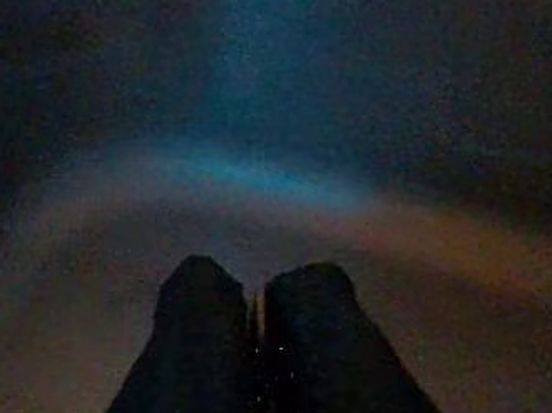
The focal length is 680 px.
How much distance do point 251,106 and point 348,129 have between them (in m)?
0.048

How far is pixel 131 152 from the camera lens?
0.337m

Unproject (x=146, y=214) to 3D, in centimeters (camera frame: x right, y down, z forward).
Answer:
(-6.8, 0.4, 34.1)

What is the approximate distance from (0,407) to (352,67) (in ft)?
0.695

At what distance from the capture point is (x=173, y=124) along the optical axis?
334 millimetres

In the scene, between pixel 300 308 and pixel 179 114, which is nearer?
pixel 300 308

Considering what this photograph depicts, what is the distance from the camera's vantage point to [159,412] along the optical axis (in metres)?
0.061

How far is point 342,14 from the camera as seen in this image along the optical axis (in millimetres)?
290

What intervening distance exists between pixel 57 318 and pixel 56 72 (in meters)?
0.113

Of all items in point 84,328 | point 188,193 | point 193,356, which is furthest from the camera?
point 188,193

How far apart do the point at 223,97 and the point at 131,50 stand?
0.049 m

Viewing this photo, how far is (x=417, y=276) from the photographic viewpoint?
0.338 metres

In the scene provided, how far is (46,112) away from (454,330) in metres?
0.216

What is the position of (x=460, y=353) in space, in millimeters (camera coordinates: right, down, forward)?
(84, 68, 314)

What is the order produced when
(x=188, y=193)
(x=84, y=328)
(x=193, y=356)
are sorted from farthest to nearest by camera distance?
(x=188, y=193), (x=84, y=328), (x=193, y=356)

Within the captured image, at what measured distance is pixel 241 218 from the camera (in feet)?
1.140

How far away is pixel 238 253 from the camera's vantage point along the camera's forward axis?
337 millimetres

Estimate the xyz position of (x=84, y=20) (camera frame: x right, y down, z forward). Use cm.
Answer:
(-8.4, -8.0, 28.7)

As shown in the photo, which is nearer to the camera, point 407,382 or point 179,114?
point 407,382

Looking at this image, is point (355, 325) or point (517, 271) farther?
point (517, 271)

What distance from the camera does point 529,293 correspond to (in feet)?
1.094

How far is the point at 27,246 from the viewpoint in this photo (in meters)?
0.314

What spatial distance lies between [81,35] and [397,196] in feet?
0.551
